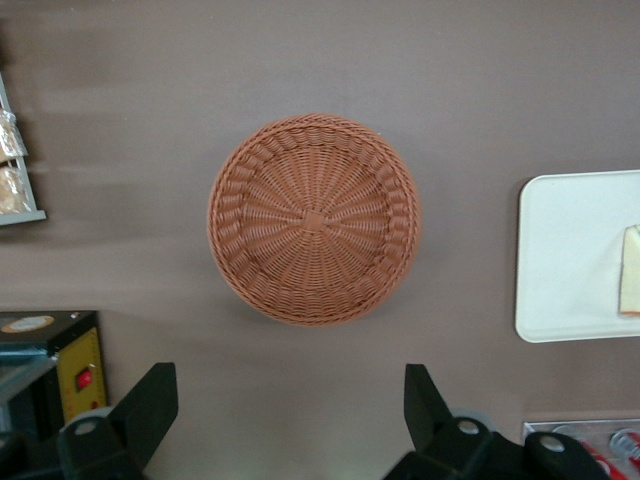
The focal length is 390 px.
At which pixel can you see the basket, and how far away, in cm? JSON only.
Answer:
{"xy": [314, 219], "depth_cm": 57.2}

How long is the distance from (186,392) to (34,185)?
0.395 m

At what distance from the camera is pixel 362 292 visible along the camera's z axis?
22.57 inches

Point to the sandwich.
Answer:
(630, 270)

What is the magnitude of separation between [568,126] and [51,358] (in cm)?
78.2

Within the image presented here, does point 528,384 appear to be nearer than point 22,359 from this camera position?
No

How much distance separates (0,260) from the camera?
0.593 meters

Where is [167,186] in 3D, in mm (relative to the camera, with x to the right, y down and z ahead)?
(-231, -87, 576)

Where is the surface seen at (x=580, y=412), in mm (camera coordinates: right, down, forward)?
(437, 284, 654)

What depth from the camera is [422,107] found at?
1.835 ft

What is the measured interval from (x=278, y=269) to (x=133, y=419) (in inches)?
18.62

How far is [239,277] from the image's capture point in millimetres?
557

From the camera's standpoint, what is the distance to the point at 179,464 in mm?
662

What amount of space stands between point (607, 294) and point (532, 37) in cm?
41.0

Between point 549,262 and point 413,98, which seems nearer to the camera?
point 413,98

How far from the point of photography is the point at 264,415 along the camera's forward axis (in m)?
0.648

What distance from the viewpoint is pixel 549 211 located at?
587mm

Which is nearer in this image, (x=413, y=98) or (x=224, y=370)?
(x=413, y=98)

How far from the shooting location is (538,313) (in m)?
0.619
